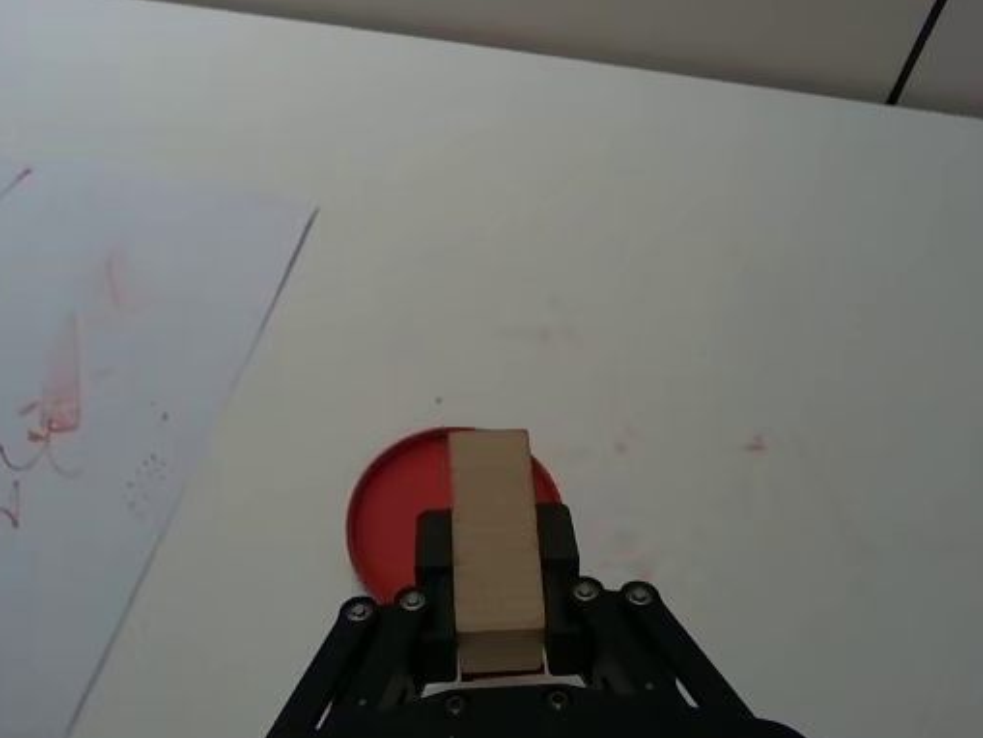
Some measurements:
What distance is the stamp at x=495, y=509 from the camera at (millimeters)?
155 millimeters.
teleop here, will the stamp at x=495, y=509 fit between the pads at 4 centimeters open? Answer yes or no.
Yes.
